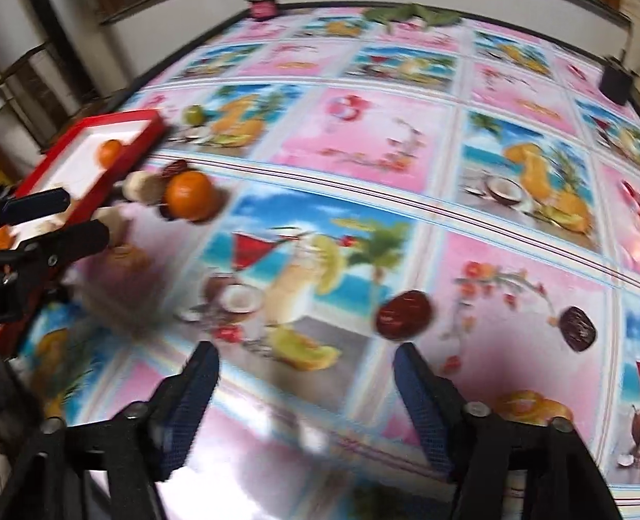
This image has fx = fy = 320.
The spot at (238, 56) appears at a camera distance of 41cm.
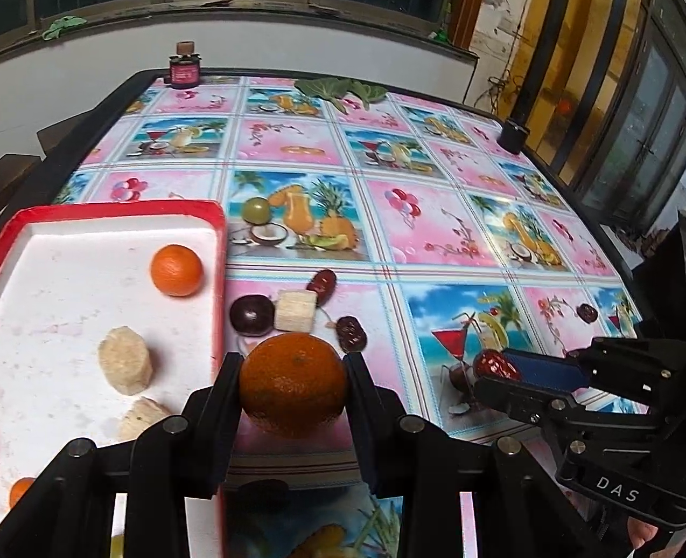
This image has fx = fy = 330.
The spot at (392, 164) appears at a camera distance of 41cm.
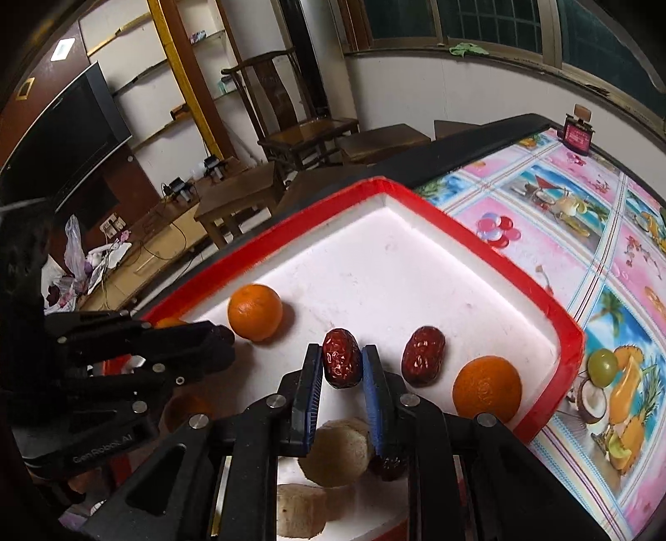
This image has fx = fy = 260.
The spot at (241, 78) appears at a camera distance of 103cm.
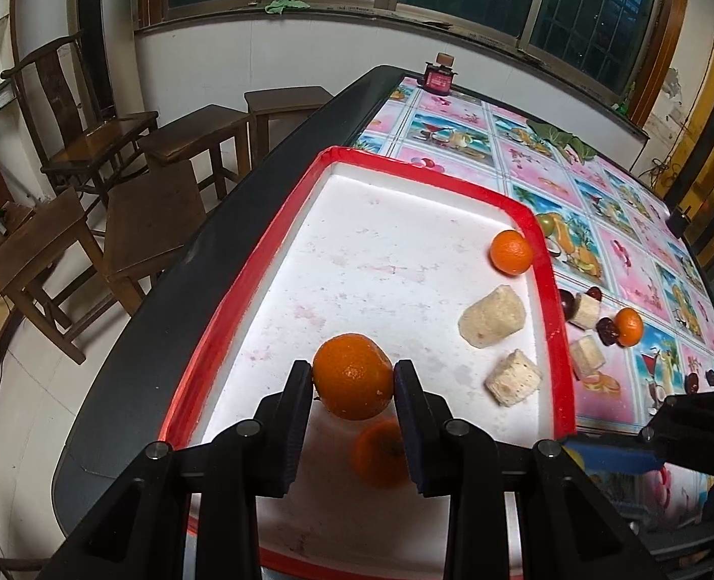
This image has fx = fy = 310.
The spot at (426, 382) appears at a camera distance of 17cm.
